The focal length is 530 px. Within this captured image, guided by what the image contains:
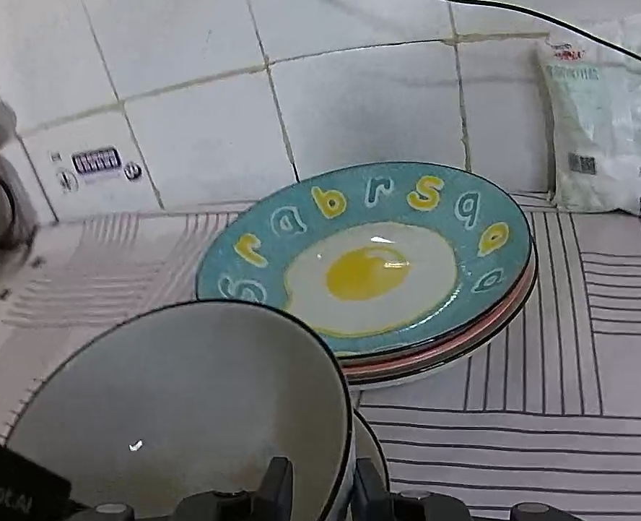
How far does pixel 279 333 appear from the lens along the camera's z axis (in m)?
0.159

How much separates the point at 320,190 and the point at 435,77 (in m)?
0.127

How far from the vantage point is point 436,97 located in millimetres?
404

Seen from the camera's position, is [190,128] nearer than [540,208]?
No

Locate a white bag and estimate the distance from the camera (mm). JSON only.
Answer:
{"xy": [614, 118], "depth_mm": 319}

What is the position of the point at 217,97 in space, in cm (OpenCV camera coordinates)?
(-8.8, -14.4, 45.1)

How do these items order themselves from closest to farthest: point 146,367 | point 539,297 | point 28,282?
1. point 146,367
2. point 539,297
3. point 28,282

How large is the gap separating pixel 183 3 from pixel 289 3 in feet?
0.294

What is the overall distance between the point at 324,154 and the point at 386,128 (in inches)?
2.38

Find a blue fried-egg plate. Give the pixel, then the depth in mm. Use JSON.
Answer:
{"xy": [369, 262], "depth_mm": 336}

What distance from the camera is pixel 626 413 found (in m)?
0.227

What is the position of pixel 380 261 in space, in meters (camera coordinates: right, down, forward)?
(0.037, 0.001, 0.333)

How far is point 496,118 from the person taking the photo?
15.72 inches

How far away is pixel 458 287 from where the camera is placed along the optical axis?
29.5 centimetres

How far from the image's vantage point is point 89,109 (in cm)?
48.4

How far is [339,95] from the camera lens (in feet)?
1.396

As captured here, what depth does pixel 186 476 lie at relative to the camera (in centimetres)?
16.6

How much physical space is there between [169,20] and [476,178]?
0.920 ft

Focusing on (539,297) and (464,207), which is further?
(464,207)
